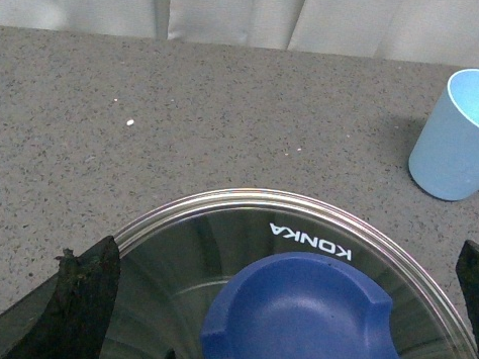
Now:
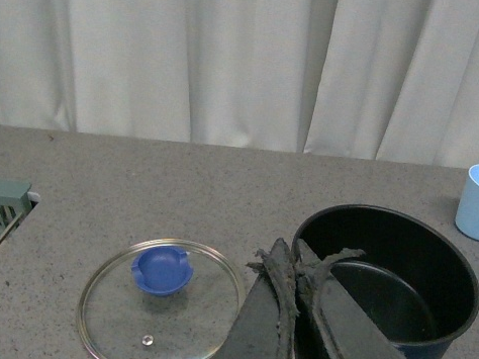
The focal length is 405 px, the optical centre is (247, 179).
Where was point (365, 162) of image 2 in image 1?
[270, 54]
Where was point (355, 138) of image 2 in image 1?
[254, 12]
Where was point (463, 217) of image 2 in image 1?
[425, 163]
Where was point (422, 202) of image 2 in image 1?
[358, 129]
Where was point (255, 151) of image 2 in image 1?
[78, 37]
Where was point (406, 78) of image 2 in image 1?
out of view
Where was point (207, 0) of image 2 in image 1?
out of view
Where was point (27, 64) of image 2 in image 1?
out of view
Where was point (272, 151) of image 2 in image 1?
[111, 36]
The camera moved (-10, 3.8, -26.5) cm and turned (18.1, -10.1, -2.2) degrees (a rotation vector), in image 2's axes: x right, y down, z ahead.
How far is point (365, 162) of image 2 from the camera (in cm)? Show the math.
In image 1: (270, 54)
Lens distortion: small
Without the rotation = (270, 54) rotated by (-18.1, 10.1, 2.2) degrees = (343, 187)
Shift in y = 187 − 162 = 25 px
Pixels from centre = 187 − 179 = 8 px
Depth = (focal length × move down − pixels from centre × move ahead) / shift = (405 × 3.8 − 8 × (-26.5)) / 25 = (1539 − (-212)) / 25 = 1751 / 25 = 70.0 cm
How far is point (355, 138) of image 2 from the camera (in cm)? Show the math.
In image 1: (254, 12)
Lens distortion: small
Without the rotation = (254, 12) rotated by (-18.1, 10.1, 2.2) degrees = (327, 149)
Shift in x = 327 − 355 = -28 px
Pixels from centre = 327 − 247 = 80 px
Depth = (focal length × move right − pixels from centre × move ahead) / shift = (405 × (-10) − 80 × (-26.5)) / (-28) = (-4050 − (-2120)) / (-28) = -1930 / (-28) = 68.9 cm
